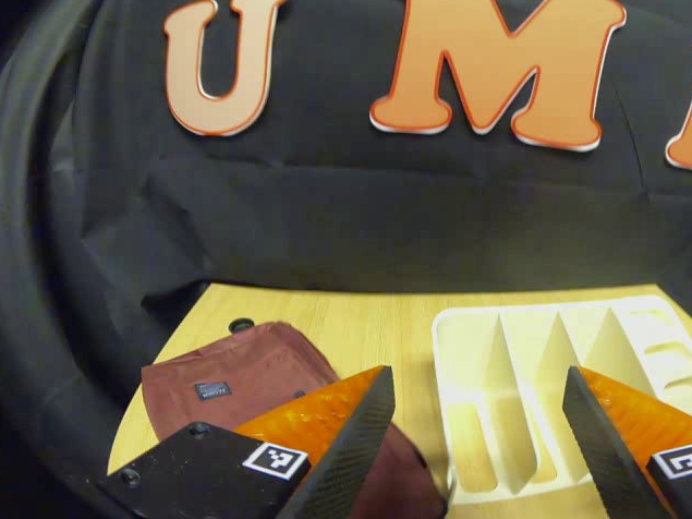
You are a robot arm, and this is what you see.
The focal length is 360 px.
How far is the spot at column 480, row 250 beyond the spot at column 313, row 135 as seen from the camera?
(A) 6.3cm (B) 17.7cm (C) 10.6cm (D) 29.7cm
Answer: C
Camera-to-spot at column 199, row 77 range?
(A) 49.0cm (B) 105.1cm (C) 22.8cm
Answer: A
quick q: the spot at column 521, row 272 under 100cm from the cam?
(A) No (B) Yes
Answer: B
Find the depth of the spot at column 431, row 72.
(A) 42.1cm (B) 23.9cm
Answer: A
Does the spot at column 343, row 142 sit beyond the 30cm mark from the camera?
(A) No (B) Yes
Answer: B
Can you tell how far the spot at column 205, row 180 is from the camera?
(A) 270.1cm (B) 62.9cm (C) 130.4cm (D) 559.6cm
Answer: B
